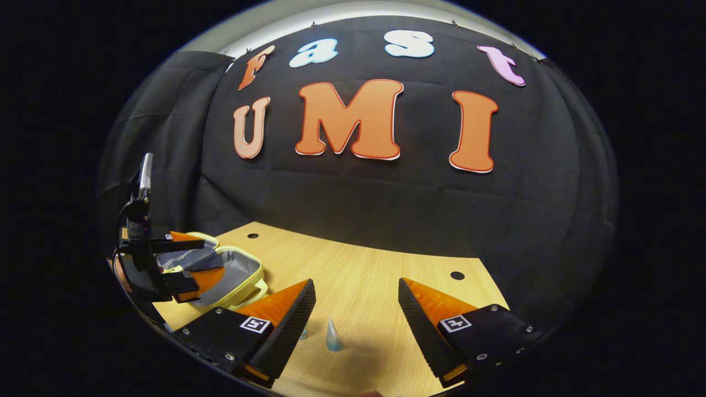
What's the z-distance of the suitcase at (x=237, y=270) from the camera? approximately 450 mm
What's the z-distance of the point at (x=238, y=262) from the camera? approximately 472 mm
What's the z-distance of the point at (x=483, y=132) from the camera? approximately 400 mm
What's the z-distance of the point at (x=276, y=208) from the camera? approximately 744 mm
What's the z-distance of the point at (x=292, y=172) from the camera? approximately 644 mm
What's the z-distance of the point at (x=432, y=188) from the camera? approximately 519 mm
